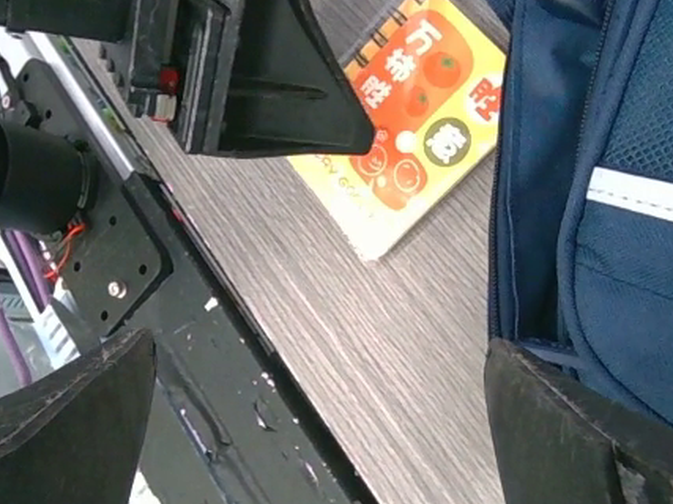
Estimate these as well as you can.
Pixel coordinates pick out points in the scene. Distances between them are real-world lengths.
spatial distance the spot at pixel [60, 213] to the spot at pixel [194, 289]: 0.097 meters
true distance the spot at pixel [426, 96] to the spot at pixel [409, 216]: 0.055 meters
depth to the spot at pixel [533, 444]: 0.114 meters
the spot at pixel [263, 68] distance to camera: 0.249 meters
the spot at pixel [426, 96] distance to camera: 0.312 meters
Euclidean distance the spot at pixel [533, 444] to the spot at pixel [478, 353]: 0.184 meters
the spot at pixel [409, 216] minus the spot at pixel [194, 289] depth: -0.063 meters
